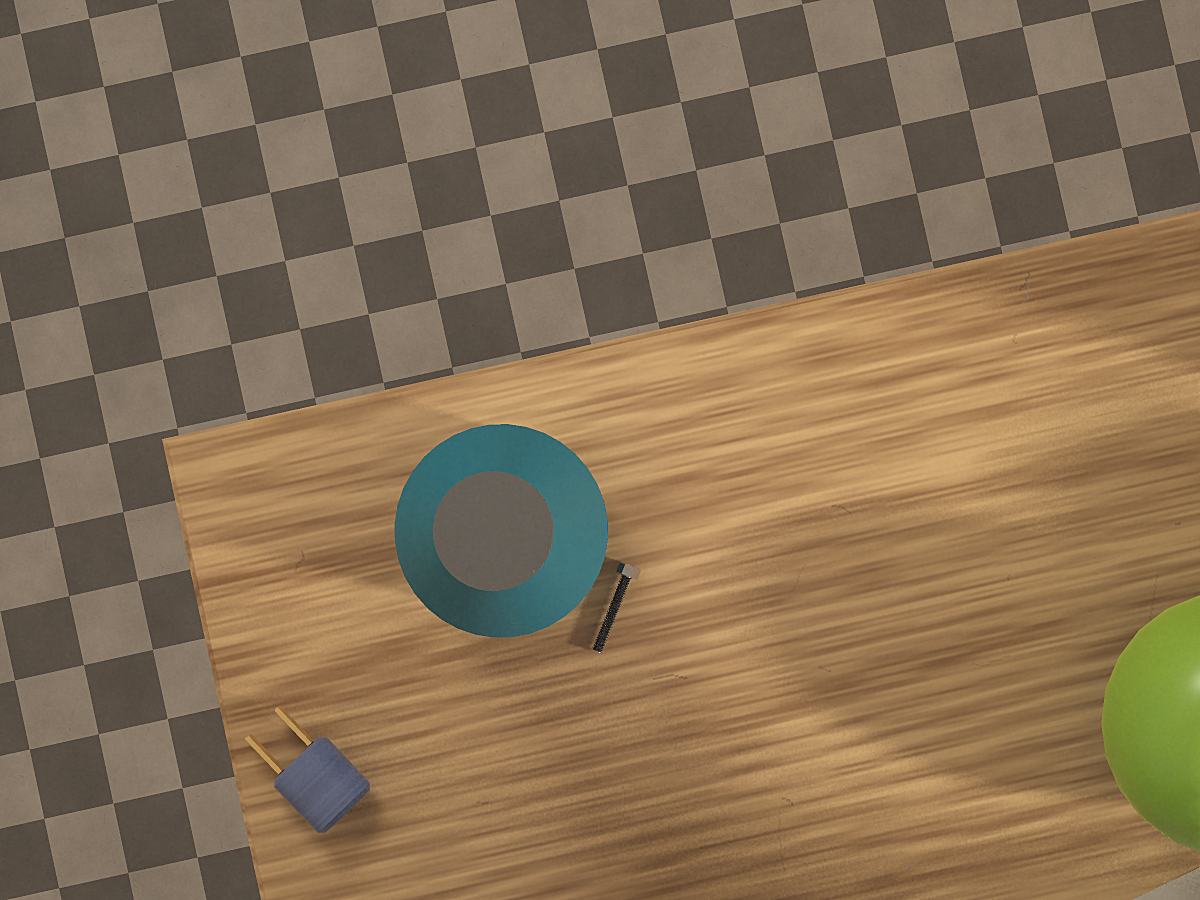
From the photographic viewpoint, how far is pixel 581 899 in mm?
739

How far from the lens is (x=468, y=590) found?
1.999 feet

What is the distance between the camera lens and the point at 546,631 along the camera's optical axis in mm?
741

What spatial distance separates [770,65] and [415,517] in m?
1.063

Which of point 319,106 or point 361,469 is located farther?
point 319,106

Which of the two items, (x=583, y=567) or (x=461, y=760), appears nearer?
(x=583, y=567)

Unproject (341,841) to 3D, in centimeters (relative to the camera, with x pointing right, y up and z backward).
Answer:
(-8.2, -12.4, -73.9)

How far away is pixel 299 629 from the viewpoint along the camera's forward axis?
742 mm

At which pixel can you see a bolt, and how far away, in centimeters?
(617, 600), 73.7 centimeters

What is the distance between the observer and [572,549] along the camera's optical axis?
2.018ft

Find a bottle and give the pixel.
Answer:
[501, 530]

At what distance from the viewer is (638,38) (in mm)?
1631

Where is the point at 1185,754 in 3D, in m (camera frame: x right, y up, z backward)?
(0.168, -0.088, -0.673)

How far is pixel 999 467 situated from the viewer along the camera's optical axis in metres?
0.743

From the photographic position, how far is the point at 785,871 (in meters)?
0.739

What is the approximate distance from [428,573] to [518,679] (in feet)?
0.428

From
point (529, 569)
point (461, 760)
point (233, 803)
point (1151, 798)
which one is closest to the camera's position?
point (529, 569)

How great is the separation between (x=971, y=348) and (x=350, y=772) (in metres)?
0.237

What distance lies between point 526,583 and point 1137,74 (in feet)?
3.728
